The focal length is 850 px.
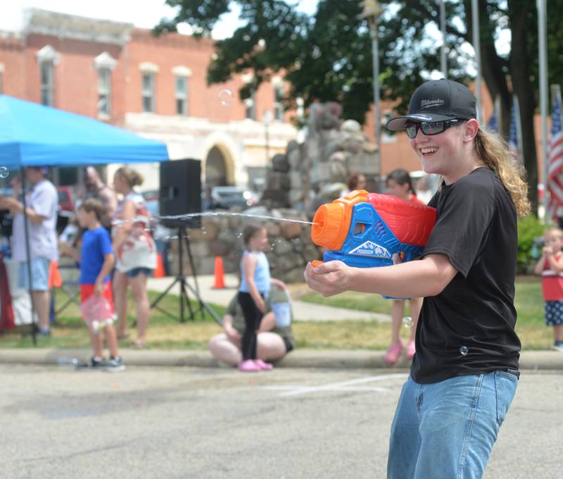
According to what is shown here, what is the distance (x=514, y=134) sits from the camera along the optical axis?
2159 cm

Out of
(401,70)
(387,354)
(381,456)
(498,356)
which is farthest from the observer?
(401,70)

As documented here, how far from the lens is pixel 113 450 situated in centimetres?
516

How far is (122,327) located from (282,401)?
3673 millimetres

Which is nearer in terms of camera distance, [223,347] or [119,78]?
[223,347]

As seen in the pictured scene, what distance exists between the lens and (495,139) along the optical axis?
9.14ft

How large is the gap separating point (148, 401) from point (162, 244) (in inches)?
461

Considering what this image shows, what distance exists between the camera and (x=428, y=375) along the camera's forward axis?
8.79ft

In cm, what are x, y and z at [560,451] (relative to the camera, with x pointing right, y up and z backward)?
(158, -120, -483)

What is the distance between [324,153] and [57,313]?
30.3 feet

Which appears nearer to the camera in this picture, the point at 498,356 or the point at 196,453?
the point at 498,356

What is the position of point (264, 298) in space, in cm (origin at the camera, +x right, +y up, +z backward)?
(-16, -55, -798)

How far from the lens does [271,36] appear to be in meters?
25.8

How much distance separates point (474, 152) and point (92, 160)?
24.4ft

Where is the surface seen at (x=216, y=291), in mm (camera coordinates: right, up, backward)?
(-1093, -869, -14289)

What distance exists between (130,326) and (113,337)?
254 cm

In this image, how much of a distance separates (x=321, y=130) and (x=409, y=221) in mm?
17513

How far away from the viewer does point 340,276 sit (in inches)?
93.9

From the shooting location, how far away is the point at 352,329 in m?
9.63

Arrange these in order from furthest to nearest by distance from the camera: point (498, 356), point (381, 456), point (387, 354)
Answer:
point (387, 354) → point (381, 456) → point (498, 356)

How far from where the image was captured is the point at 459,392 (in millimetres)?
2574

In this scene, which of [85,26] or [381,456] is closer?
[381,456]

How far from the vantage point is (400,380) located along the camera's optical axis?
717 centimetres
